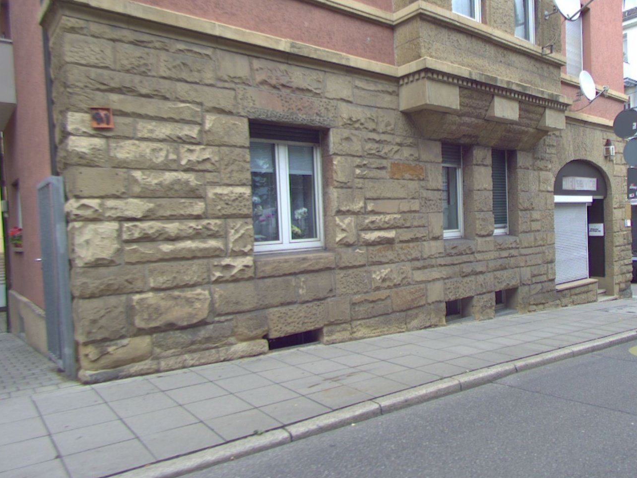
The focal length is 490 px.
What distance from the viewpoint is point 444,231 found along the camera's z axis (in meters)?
8.55

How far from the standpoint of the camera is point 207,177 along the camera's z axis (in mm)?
6094

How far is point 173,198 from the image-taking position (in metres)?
5.86

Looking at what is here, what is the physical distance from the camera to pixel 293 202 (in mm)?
7656

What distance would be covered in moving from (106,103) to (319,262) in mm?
3204

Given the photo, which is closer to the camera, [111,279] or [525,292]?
[111,279]

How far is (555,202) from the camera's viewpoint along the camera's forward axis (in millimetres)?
10666

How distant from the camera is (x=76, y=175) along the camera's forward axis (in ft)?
17.4

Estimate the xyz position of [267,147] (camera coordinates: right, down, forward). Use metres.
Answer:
(-0.70, -1.22, 7.01)

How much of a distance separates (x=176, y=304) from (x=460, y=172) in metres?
5.90

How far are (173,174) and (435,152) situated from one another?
4.52 meters

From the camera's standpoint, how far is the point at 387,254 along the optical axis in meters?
7.74

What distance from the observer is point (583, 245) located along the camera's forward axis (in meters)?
12.0

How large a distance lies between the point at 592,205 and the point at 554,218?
10.8 ft

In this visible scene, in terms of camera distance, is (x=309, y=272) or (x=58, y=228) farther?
(x=309, y=272)

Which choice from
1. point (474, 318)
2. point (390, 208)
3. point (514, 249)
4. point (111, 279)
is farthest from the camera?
point (514, 249)

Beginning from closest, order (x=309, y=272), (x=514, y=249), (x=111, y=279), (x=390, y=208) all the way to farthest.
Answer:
1. (x=111, y=279)
2. (x=309, y=272)
3. (x=390, y=208)
4. (x=514, y=249)

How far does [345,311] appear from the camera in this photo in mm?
7253

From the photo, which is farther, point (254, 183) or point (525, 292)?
point (525, 292)

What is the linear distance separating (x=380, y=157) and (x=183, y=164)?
3106mm

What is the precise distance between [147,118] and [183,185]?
0.80 m

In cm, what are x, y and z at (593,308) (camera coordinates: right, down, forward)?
(606, 148, 1036)

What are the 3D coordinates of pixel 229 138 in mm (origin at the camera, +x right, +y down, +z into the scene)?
(-1075, -1195, 6225)
